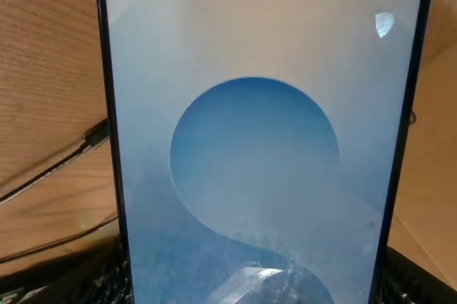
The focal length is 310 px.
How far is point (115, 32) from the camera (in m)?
0.065
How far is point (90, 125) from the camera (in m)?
0.231
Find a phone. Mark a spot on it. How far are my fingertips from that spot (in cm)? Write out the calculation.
Where the fingertips would meet: at (249, 263), depth ≈ 9.5 cm
Phone: at (261, 73), depth ≈ 6.9 cm
Forward = object depth - fingertip depth = 6.9 - 9.5 = -2.6 cm
Right of the fingertips ≈ 0.3 cm
Down from the fingertips ≈ -5.2 cm
Total distance = √(forward² + right² + down²) = √((-2.6)² + 0.3² + (-5.2)²) = 5.8 cm
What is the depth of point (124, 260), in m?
0.085
